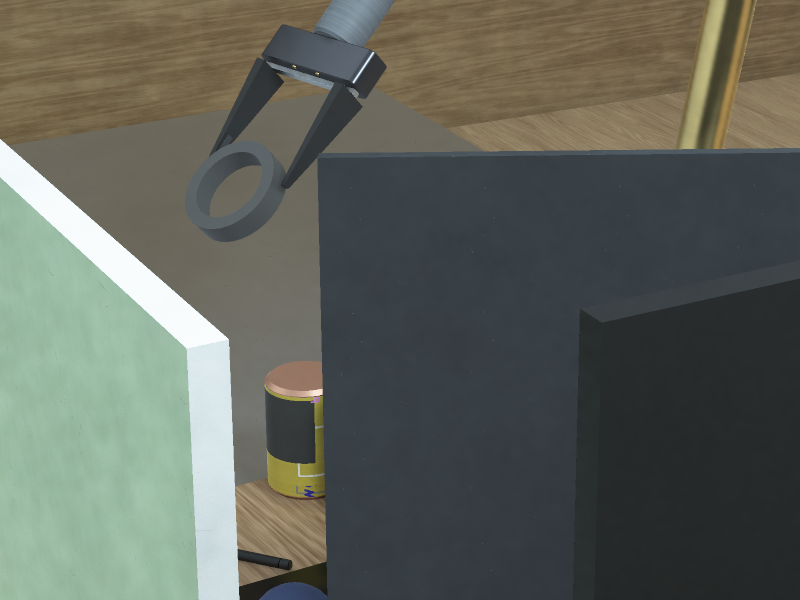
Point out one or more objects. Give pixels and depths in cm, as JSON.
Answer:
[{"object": "can", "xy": [295, 430], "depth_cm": 207.0}]

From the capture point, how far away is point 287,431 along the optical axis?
2073 mm

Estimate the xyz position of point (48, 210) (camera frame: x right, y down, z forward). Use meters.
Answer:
(-0.177, -0.045, 1.157)

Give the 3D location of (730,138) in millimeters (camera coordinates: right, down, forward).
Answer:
(719, -352, 4997)

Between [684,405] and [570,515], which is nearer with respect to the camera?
[684,405]

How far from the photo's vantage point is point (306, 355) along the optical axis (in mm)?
2406

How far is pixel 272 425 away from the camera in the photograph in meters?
2.084

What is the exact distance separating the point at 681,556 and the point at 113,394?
304 mm

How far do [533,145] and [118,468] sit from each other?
12.775ft

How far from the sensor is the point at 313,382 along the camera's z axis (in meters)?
2.075

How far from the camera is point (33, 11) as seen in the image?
15.022 ft

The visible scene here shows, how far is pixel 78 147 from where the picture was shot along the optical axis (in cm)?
303.5

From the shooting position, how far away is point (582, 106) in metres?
5.209

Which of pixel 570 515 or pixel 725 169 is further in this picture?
pixel 570 515

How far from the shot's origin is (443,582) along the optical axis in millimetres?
1713

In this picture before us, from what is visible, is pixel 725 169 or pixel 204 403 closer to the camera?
pixel 204 403

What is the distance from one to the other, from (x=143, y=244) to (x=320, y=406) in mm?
702

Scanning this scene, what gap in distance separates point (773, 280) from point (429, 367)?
527mm
